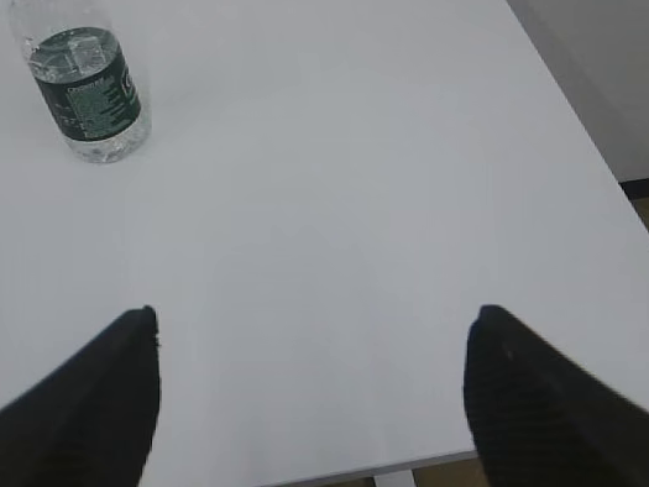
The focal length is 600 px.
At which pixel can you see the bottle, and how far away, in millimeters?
[77,64], 372 millimeters

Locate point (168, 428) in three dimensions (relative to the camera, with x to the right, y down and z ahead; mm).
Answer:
(-82, 97, 329)

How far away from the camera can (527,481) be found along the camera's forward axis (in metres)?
0.09

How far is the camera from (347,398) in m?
0.34

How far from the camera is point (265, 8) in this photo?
54.6cm

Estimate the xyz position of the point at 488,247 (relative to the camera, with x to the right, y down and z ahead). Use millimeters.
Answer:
(104, 2, 389)

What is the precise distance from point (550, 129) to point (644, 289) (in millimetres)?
137

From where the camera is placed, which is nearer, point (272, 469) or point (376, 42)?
point (272, 469)

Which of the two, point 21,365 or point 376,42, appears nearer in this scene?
point 21,365

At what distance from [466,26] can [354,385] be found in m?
0.34

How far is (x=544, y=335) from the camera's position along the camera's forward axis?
0.35m

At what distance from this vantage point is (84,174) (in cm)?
43.4

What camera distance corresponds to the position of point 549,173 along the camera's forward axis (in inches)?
16.66

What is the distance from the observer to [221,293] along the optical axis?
1.229 feet

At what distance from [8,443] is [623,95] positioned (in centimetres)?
112.9

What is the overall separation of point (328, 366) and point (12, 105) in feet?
1.09

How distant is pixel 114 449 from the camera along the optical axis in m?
0.09

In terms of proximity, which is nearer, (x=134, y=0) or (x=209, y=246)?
(x=209, y=246)
